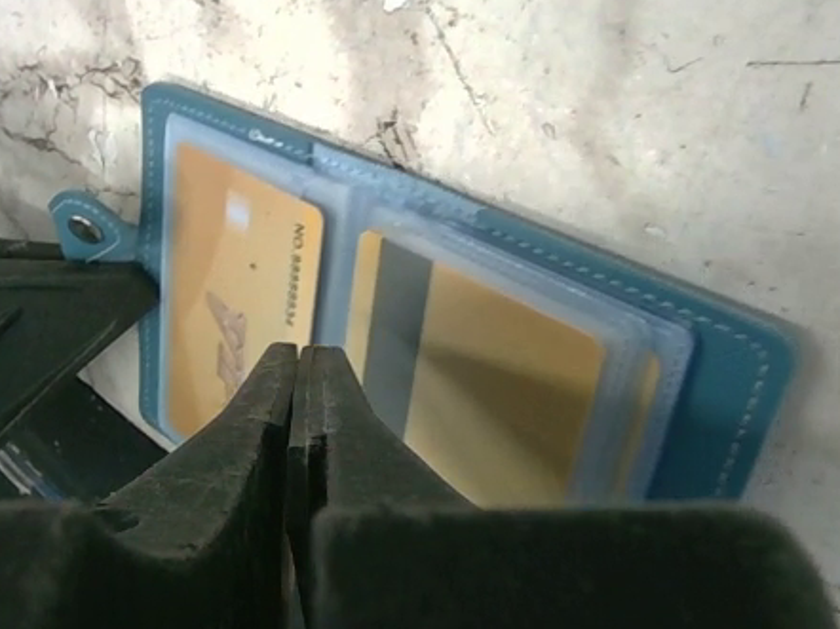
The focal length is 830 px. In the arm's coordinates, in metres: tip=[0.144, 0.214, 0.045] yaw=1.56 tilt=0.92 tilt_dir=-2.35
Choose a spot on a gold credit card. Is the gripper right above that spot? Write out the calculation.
Gold credit card: pixel (479, 371)
Where the gripper would land: (409, 315)
Error right in the picture ≈ 0.017 m
Error up in the picture ≈ -0.008 m
Picture right, in the arm's axes = (cos(yaw), sin(yaw)) = (cos(1.56), sin(1.56)) = (0.011, 1.000)
Picture up, in the arm's axes = (-sin(yaw), cos(yaw)) = (-1.000, 0.011)
Move = error right × picture right + error up × picture up = 0.017 × (0.011, 1.000) + (-0.008) × (-1.000, 0.011) = (0.008, 0.017) m
Target = tip + move = (0.144, 0.214) + (0.008, 0.017) = (0.152, 0.231) m
Distance to move = √(0.008² + 0.017²) = 0.019 m
Lined up (within 0.02 m)? 0.019 < 0.02, so yes
